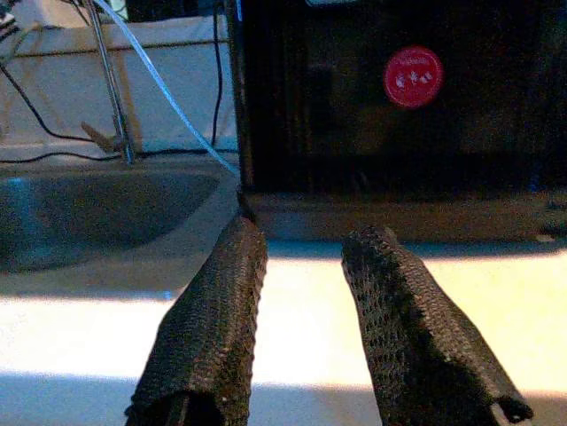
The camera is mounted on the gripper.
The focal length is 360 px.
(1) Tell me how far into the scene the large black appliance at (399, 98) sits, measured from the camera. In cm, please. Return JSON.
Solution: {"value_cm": 30.7}
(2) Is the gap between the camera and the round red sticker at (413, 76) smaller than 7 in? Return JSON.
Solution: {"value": false}
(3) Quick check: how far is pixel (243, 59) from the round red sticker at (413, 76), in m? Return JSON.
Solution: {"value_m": 0.143}
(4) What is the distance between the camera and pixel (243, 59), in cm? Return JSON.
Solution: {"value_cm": 27.5}
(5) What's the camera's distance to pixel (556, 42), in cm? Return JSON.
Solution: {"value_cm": 27.0}
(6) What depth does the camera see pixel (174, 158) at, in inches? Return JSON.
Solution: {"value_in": 24.2}
